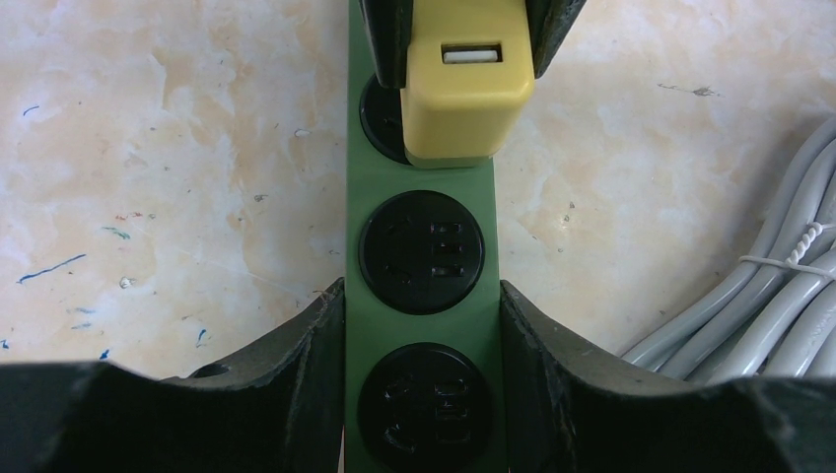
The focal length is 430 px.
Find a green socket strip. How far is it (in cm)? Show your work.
Position in the image: (382, 329)
Endpoints: (347, 236), (496, 236)
Span in pixels = 496 − 347 = 149 px
Real span ≈ 4.4 cm
Depth = focal length × real span ÷ span in pixels = 430 × 4.4 ÷ 149 = 12.7 cm
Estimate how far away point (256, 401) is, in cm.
6.2
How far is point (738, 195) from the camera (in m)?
0.164
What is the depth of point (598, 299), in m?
0.155
